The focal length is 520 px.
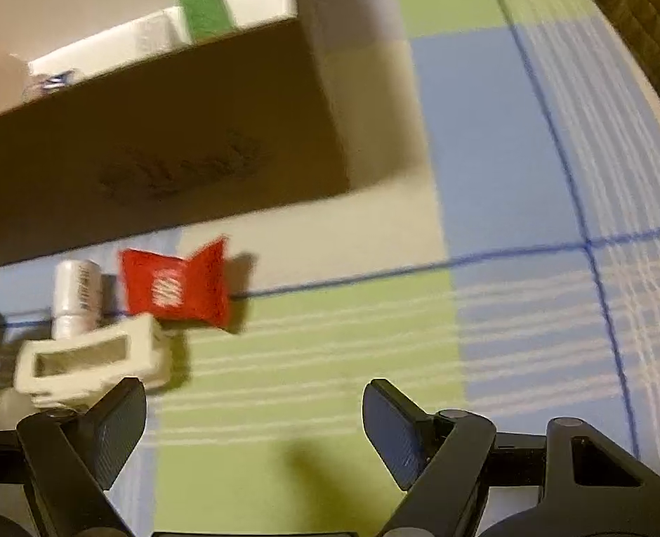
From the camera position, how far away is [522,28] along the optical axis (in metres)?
0.322

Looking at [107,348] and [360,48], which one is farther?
[360,48]

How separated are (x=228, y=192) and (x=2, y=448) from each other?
21.0cm

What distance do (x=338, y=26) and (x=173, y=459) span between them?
307 millimetres

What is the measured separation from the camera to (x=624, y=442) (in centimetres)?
19.7

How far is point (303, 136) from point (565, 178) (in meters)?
0.144

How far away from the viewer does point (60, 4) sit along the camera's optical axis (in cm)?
37.9

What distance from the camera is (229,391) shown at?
9.68 inches

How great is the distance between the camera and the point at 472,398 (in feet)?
0.730

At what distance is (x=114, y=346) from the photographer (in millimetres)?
244

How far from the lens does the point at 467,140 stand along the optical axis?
0.287 metres

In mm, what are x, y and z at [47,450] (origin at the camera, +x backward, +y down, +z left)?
(-73, 30, 45)

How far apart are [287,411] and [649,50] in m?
0.647

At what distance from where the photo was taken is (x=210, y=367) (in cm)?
25.4

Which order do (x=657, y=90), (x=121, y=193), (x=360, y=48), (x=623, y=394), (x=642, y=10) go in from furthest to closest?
(x=657, y=90) → (x=642, y=10) → (x=360, y=48) → (x=121, y=193) → (x=623, y=394)

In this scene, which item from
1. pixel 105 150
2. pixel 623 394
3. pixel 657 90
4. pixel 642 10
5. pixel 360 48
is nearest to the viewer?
pixel 623 394

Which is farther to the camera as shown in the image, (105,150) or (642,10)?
(642,10)

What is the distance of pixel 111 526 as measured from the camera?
0.188 feet

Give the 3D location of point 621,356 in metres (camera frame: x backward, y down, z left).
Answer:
(-0.216, 0.040, -0.137)

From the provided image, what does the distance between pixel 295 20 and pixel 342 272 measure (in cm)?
12.7

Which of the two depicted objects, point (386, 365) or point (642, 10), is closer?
point (386, 365)

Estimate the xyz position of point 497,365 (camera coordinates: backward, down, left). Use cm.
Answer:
(-22.7, 4.3, -7.7)

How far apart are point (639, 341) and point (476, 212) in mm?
107
